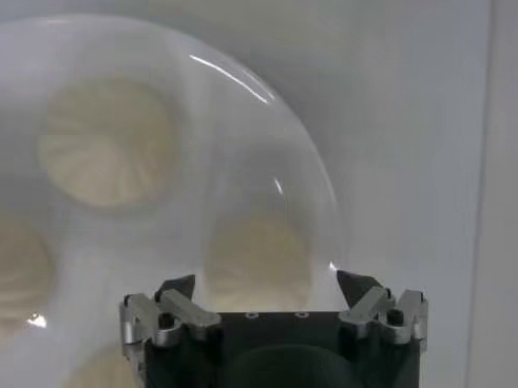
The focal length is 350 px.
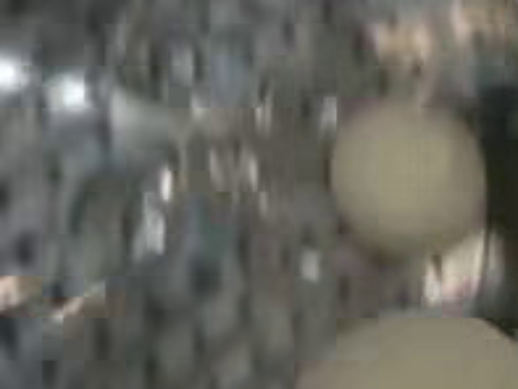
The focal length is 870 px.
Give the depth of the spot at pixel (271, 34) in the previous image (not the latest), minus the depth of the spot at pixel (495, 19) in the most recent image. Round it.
-14 centimeters
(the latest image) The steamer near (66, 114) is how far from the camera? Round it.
Approx. 39 centimeters
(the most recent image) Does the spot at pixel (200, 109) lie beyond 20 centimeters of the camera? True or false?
True
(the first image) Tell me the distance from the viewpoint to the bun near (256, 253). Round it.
Approx. 26 centimeters
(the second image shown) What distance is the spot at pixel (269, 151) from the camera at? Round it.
Approx. 41 centimeters
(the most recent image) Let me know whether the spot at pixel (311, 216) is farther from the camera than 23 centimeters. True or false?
True
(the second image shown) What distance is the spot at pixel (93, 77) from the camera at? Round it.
Approx. 40 centimeters
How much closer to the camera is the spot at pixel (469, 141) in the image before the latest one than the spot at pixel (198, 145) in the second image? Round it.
6 centimeters
